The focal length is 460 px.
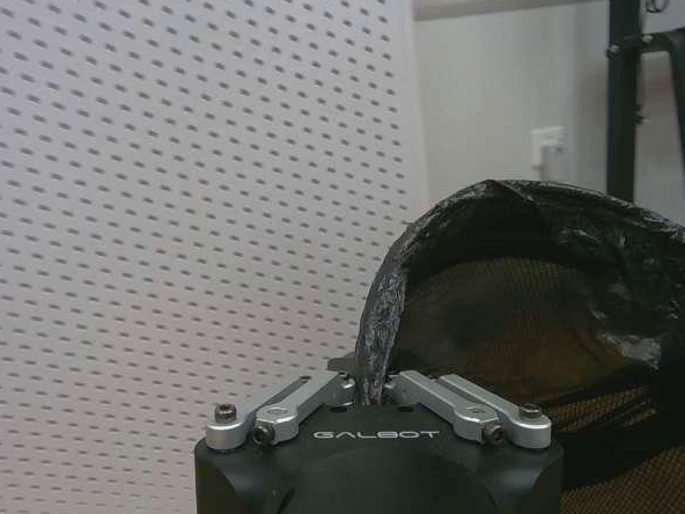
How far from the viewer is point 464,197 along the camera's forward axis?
0.23 m

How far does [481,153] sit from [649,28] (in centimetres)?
48.6

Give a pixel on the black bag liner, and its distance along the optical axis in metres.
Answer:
[567,243], 0.261 metres

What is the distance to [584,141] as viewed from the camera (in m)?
1.08

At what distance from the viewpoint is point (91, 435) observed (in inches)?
16.94

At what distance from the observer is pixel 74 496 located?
1.441ft

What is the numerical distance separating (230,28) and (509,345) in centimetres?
33.3

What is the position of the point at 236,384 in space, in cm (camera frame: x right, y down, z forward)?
(-10.6, 12.8, 45.4)

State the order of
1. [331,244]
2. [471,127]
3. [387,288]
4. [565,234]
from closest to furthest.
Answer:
[387,288] → [565,234] → [331,244] → [471,127]

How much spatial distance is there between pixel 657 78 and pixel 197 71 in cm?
114.7

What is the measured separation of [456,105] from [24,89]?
0.83 meters

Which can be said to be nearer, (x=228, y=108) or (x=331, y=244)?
(x=228, y=108)

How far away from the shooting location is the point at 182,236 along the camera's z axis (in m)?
0.41

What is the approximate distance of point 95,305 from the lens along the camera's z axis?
0.41 m

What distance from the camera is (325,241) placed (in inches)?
17.44

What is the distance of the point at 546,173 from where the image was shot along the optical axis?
1047 millimetres

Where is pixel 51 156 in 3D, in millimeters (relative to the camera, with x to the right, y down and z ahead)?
(-241, -83, 373)

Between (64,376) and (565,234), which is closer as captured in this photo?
(565,234)
